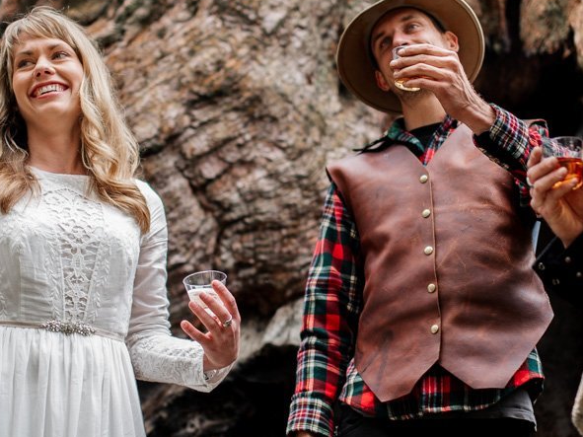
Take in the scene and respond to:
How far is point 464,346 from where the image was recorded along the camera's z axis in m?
2.77

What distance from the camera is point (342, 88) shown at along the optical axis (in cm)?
472

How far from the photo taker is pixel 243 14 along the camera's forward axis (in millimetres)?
4634

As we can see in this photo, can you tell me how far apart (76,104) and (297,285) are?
1.44 metres

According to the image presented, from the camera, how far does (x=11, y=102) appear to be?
3.39 meters

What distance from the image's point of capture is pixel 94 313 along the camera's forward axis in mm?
3068

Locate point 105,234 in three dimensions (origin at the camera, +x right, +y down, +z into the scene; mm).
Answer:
(-587, 50, 3108)

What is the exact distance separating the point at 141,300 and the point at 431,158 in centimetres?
110

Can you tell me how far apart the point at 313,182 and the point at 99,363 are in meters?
1.64

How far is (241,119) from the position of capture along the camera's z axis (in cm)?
442

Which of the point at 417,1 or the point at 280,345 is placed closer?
the point at 417,1

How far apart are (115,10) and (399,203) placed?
242 cm

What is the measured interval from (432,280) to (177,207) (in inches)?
69.2

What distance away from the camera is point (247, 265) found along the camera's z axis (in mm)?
4325

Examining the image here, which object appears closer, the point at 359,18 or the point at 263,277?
the point at 359,18

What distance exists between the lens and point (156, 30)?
4694 millimetres

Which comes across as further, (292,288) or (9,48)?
(292,288)

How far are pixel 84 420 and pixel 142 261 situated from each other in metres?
0.64

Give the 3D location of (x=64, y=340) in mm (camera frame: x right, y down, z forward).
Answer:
(-689, 372, 3003)

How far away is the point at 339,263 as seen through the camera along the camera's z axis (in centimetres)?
318

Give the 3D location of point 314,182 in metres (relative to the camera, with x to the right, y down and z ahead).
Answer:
(0.10, -0.16, 4.36)
